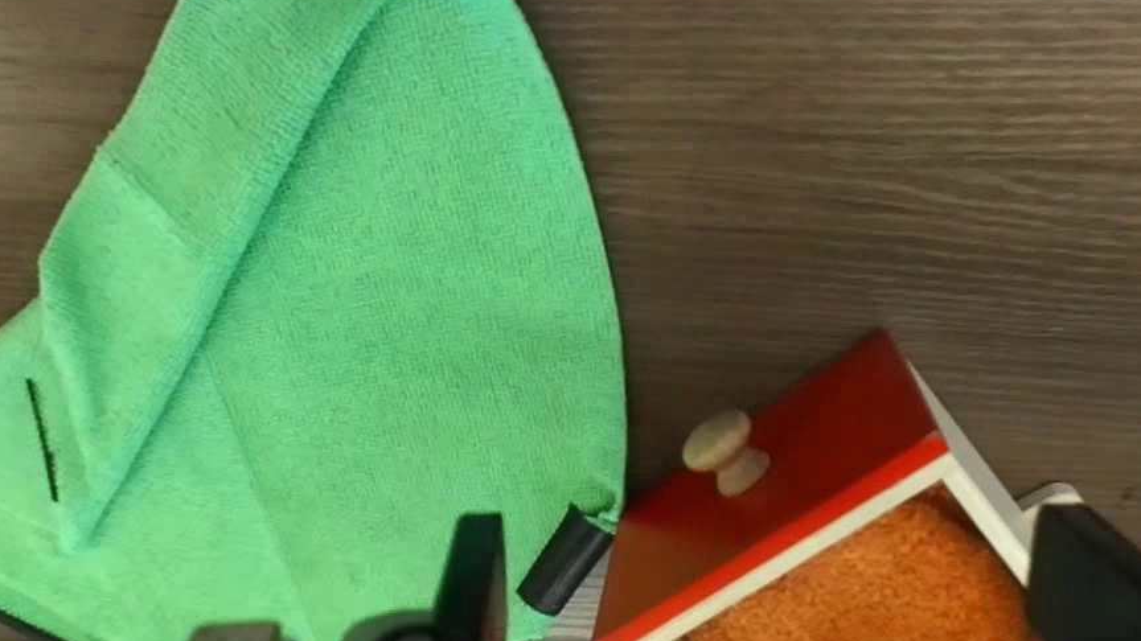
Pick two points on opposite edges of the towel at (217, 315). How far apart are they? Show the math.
Physical span ≈ 21.4 cm
Opposite edges: (2, 328), (612, 293)
Span in pixels = sqrt((612 - 2)^2 + (328 - 293)^2) = 611 px
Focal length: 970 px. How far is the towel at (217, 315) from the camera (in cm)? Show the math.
Distance from the camera = focal length * physical span / span in pixels = 970 * 21.4 / 611 = 34.0 cm
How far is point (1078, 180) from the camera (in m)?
0.292
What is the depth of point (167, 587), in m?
0.388
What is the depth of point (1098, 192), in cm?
29.3
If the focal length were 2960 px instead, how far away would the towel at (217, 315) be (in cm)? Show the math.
Distance from the camera = focal length * physical span / span in pixels = 2960 * 21.4 / 611 = 103.7 cm
